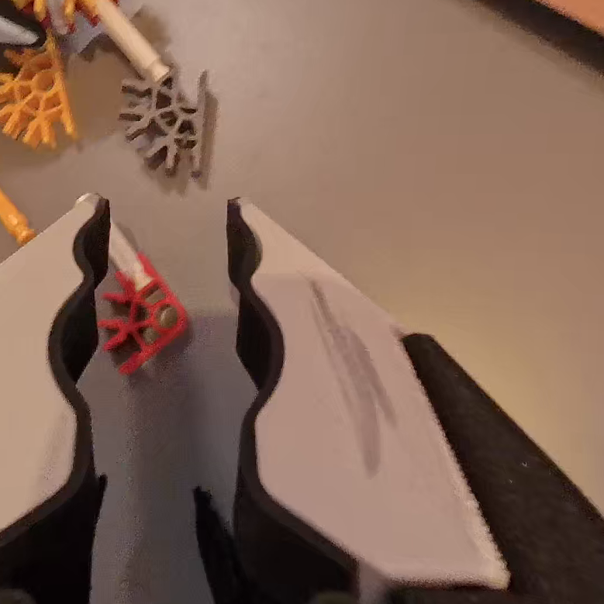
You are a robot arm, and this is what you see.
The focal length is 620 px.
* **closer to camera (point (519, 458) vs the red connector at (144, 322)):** Point (519, 458)
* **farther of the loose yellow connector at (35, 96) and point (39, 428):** The loose yellow connector at (35, 96)
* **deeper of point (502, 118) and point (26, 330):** Point (502, 118)
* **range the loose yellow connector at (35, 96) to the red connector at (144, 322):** 7.8 cm
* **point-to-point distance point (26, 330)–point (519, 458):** 6.8 cm
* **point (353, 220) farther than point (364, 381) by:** 7.8 cm
